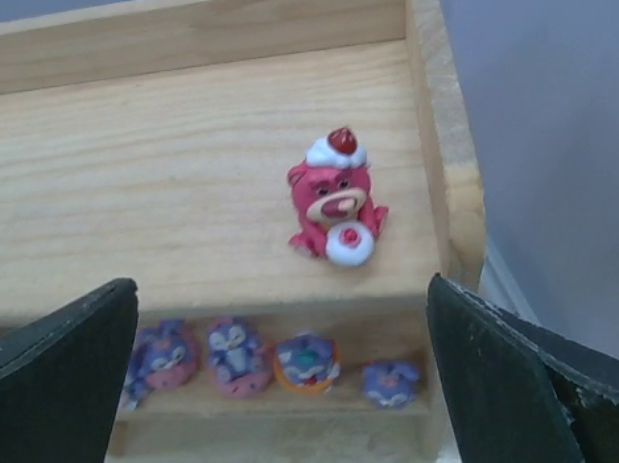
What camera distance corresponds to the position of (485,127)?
0.673 meters

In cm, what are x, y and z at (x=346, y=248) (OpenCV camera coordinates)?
(1.6, 0.8, 23.7)

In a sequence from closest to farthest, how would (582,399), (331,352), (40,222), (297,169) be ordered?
(582,399) < (297,169) < (40,222) < (331,352)

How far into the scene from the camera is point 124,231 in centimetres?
29.2

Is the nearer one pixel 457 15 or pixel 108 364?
pixel 108 364

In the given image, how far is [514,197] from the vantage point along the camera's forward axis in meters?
0.661

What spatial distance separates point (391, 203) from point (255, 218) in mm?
73

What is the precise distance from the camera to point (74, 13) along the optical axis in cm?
33.6

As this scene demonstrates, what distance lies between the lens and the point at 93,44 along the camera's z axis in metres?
0.345

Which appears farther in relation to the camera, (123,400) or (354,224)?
(123,400)

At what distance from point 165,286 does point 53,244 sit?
3.23 inches

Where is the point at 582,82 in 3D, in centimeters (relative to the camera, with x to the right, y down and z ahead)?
(23.6, -12.9, 45.5)

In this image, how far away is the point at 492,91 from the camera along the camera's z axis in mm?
624

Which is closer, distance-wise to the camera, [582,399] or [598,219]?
[582,399]

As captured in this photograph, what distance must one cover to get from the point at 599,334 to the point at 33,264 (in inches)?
21.42

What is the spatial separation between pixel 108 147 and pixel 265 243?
0.455 feet

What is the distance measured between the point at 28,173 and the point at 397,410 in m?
0.332

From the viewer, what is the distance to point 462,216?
214 mm

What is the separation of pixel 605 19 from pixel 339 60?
22.1cm

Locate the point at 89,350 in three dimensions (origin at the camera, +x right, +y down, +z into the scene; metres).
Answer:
(-0.048, 0.026, 0.110)

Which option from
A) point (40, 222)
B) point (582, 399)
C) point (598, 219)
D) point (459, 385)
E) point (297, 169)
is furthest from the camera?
point (598, 219)

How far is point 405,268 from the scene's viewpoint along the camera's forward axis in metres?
0.254

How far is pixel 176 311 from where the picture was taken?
0.868ft
